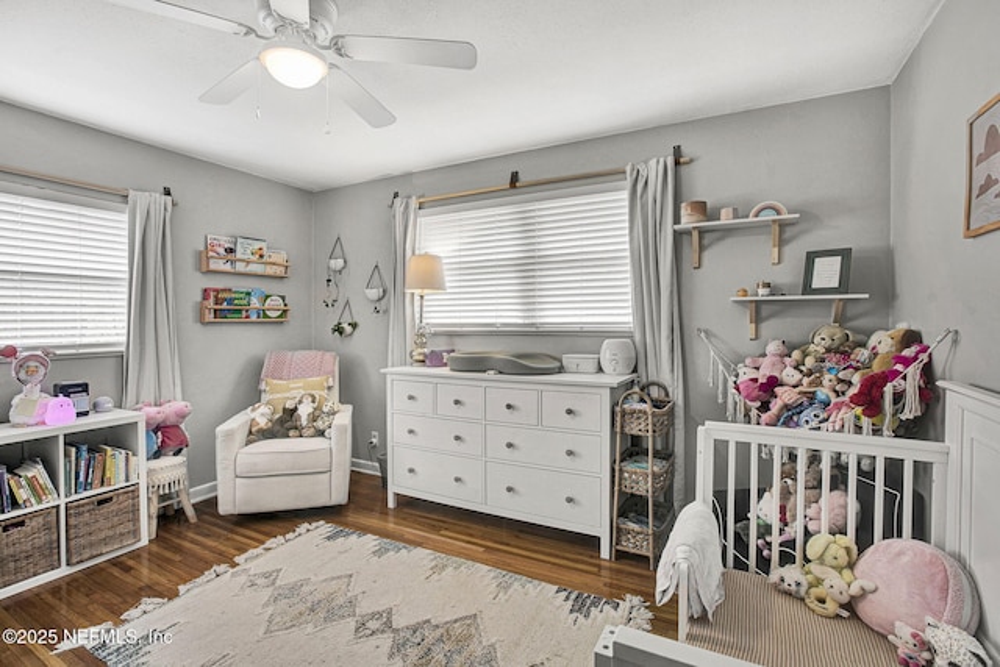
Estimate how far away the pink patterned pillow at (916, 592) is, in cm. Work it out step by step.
Edge pixels: (852, 600), (979, 600)
Physical size ≈ 34.5 cm
Apparent size = 979 - 852 = 127 px
Focal length ≈ 490 px
Depth = focal length · physical size / apparent size = 490 · 34.5 / 127 = 133.1 cm
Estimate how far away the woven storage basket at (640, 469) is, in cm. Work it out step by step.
Edge pixels: (618, 472), (672, 472)
Physical size ≈ 28.9 cm
Apparent size = 672 - 618 = 54 px
Depth = focal length · physical size / apparent size = 490 · 28.9 / 54 = 262.2 cm
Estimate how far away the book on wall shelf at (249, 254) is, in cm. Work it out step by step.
Edge pixels: (251, 237), (251, 272)
Physical size ≈ 26.8 cm
Apparent size = 272 - 237 = 35 px
Depth = focal length · physical size / apparent size = 490 · 26.8 / 35 = 375.2 cm
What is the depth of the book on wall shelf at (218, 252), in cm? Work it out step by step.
Edge pixels: (220, 235), (220, 270)
Physical size ≈ 26.2 cm
Apparent size = 270 - 235 = 35 px
Depth = focal length · physical size / apparent size = 490 · 26.2 / 35 = 366.8 cm
